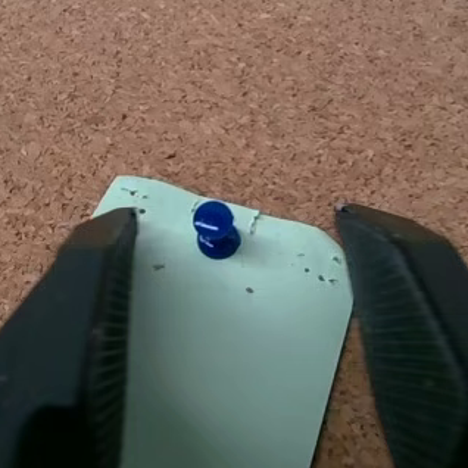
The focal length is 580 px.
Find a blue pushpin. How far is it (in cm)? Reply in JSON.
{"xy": [214, 227], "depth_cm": 10.6}
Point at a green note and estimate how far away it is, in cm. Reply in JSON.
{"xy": [222, 365], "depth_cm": 9.5}
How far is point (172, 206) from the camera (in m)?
0.115
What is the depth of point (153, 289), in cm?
10.4
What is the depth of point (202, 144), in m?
0.124
